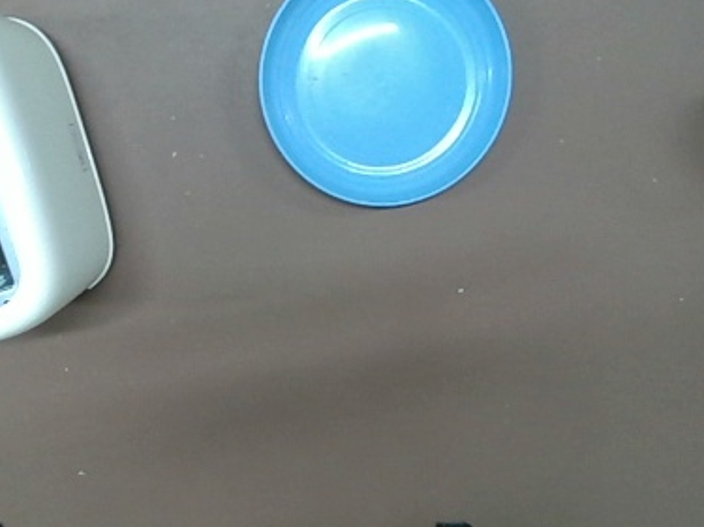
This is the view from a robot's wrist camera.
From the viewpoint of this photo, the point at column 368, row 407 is 25.8 inches away.
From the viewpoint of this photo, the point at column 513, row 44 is 23.8 inches away.
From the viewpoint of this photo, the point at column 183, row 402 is 25.1 inches away.
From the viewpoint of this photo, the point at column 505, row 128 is 24.4 inches away.
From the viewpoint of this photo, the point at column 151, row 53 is 22.7 inches away.
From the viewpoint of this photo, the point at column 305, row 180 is 24.0 inches away.
